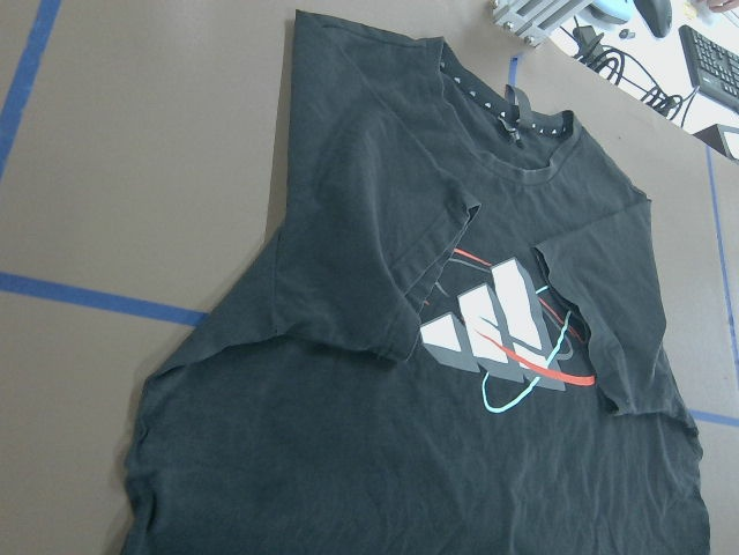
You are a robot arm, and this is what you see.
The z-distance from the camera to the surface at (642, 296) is 0.579 metres.
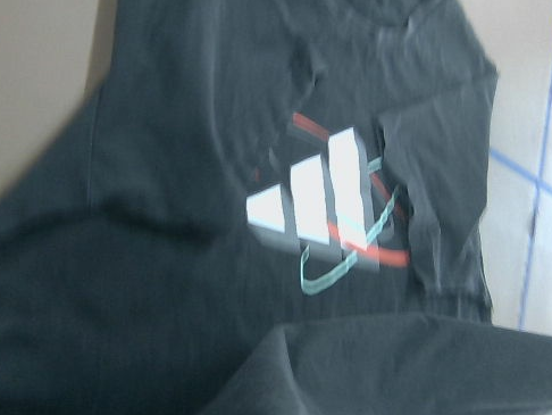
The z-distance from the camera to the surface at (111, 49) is 0.331 metres.
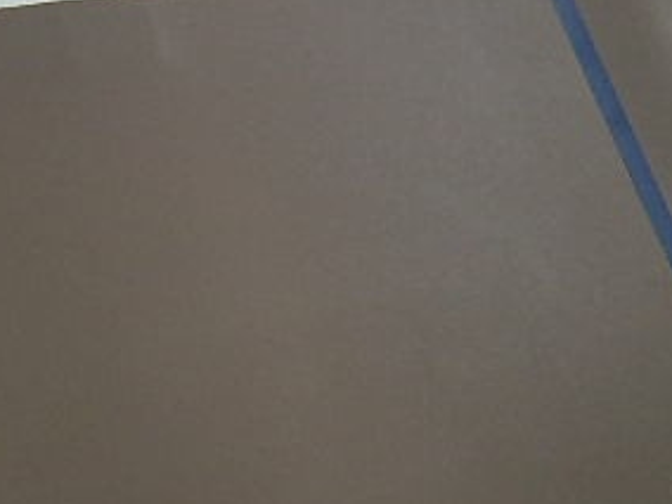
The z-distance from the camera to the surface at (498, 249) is 0.465 metres.
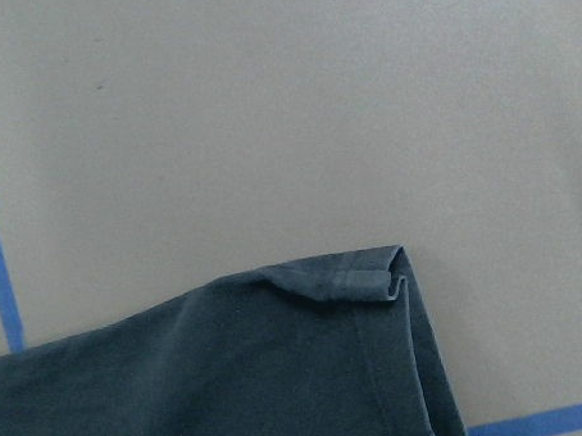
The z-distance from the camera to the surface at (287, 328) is 0.238 metres.
